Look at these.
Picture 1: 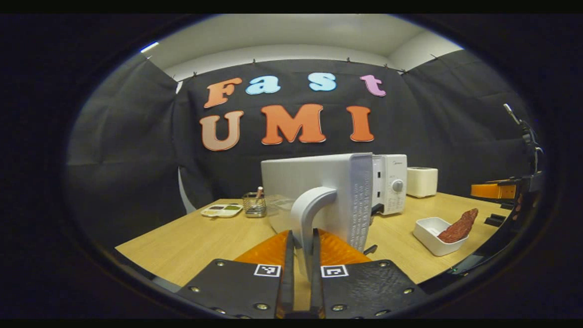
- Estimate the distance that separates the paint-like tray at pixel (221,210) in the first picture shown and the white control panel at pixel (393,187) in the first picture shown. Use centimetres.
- 66.0 centimeters
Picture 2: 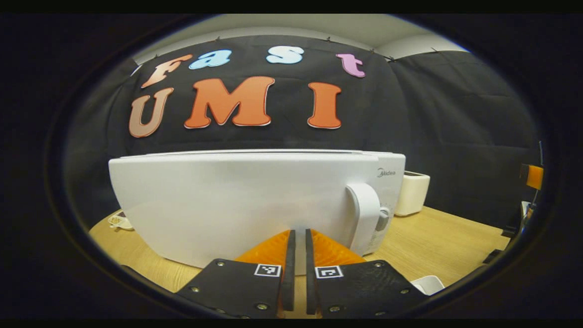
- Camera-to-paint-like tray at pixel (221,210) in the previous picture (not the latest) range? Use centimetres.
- 61.8 centimeters
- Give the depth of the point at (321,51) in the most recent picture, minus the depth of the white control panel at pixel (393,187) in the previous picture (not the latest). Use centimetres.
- 18.8 centimeters
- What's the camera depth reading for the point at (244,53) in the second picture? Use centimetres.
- 58.3 centimeters
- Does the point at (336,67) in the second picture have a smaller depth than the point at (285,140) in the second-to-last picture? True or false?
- True
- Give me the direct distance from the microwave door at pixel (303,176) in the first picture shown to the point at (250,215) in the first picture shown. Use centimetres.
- 47.9 centimeters
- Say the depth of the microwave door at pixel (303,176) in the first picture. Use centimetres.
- 17.0 centimeters
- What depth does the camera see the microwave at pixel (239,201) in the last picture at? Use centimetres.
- 14.5 centimeters
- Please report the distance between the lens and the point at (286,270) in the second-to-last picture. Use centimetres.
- 7.1 centimeters
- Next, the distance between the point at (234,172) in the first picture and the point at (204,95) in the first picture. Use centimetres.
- 71.3 centimeters
